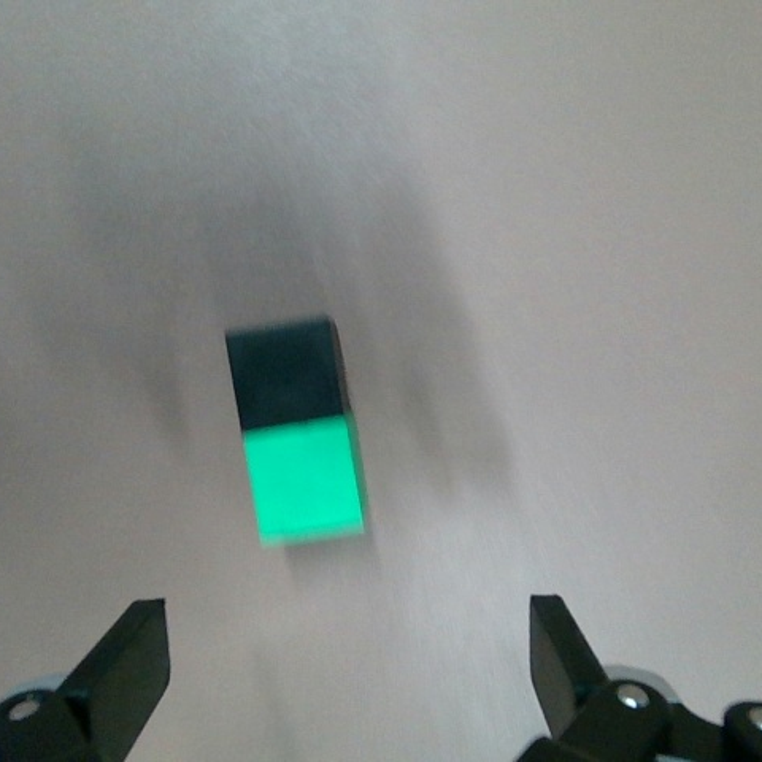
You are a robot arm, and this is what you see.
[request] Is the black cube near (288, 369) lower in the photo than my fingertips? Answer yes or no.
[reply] No.
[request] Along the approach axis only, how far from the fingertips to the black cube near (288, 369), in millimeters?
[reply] Around 38 millimeters to go.
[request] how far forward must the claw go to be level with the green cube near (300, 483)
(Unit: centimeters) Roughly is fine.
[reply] Estimated 3 centimeters.
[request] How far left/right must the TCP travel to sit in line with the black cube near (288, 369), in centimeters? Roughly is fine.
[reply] 2 centimeters left, more or less.
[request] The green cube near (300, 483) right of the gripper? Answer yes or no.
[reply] No.
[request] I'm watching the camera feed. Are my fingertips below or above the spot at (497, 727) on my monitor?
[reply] The fingertips appear above the spot at (497, 727) in the image.
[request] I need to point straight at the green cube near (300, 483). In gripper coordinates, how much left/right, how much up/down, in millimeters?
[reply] You'd move 17 millimeters left and 25 millimeters up.
